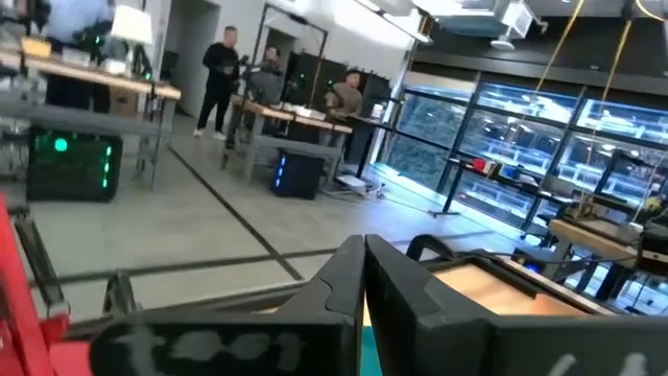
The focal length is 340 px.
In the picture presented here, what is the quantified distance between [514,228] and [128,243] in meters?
4.23

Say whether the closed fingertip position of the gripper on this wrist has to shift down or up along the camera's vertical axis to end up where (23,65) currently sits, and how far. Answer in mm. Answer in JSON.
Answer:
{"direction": "up", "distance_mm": 798}

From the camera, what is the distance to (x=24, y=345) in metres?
0.18

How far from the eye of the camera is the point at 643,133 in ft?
12.09

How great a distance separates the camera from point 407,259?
8.4 centimetres

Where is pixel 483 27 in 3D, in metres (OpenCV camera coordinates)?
(1.809, -2.006, 4.115)

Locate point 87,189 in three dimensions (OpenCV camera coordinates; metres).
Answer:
(-1.697, -0.011, 2.279)

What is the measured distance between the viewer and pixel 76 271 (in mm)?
1613

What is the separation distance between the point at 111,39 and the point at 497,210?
14.819 ft

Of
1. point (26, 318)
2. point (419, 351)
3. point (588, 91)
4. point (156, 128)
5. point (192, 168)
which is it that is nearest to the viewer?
point (419, 351)

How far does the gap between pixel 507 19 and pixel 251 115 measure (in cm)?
313.2

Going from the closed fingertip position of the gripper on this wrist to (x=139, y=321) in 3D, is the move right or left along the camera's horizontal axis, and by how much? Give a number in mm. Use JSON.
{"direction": "left", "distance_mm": 31}

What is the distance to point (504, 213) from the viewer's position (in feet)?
14.54

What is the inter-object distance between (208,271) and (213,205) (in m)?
1.01

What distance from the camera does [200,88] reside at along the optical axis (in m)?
4.82

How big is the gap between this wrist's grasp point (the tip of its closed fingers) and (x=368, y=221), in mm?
3509

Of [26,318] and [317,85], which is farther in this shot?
[317,85]

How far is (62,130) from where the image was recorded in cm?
209.8

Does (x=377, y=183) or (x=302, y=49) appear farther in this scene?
(x=377, y=183)

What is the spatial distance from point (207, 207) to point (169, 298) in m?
1.23

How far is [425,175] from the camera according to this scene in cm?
521.0

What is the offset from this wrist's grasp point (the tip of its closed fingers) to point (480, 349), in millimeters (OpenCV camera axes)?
(7, -1, -71)

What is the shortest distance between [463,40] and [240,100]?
3285 mm

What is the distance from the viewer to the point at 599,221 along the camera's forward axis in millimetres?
2167

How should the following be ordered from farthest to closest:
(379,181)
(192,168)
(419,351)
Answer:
(379,181)
(192,168)
(419,351)

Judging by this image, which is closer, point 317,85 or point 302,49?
point 317,85

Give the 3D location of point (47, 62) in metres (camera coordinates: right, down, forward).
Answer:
(-1.747, -0.780, 2.023)
